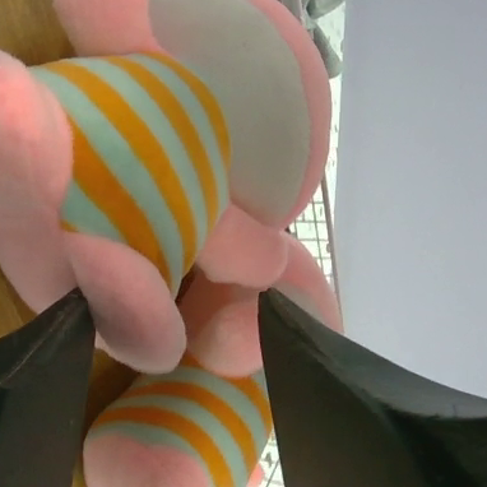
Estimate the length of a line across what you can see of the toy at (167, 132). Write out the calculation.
Actual span: about 12.9 cm
Opposite edges: (0, 263), (301, 28)
Apparent span = sqrt((301 - 0)^2 + (263 - 28)^2) = 382 px
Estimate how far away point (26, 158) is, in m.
0.124
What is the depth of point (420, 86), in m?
0.599
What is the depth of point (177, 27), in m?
0.176
